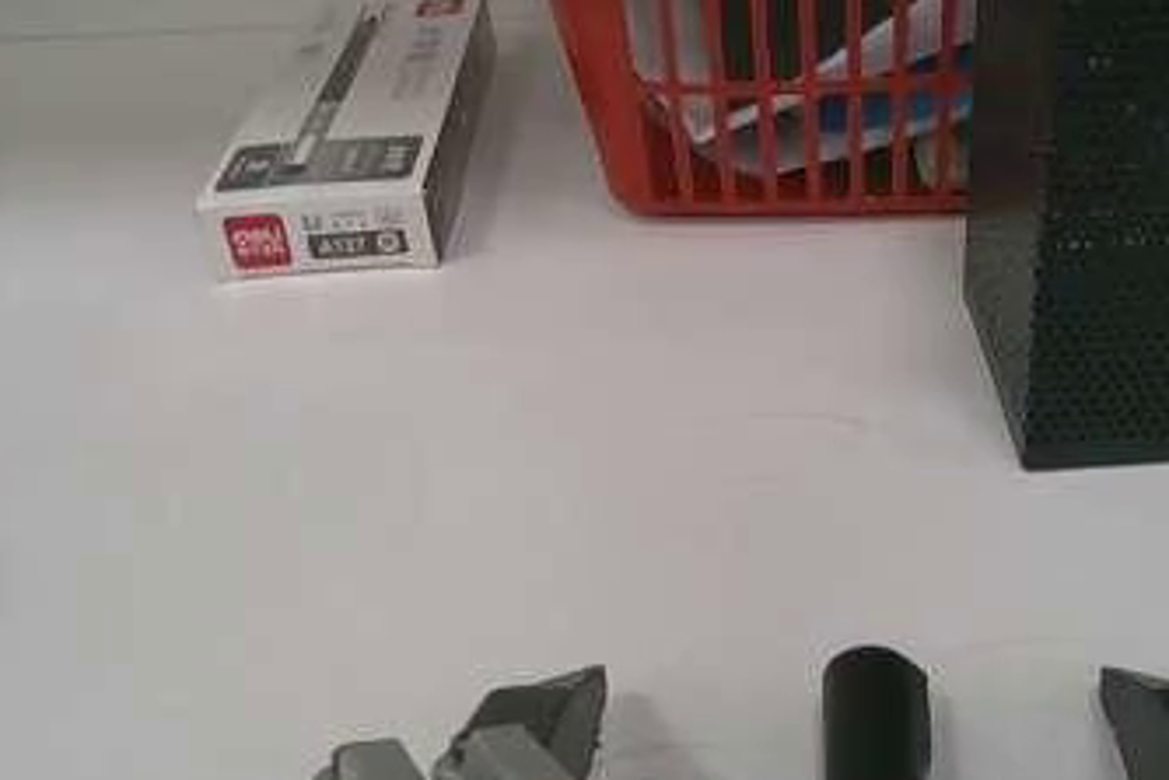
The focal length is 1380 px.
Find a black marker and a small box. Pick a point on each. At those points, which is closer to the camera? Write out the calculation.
Black marker: pixel (880, 739), depth ≈ 20.1 cm
Small box: pixel (355, 134), depth ≈ 36.7 cm
Comparison: 20.1 < 36.7
Closer to the camera: black marker
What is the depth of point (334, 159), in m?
0.35
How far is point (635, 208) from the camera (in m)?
0.36
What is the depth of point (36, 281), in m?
0.35
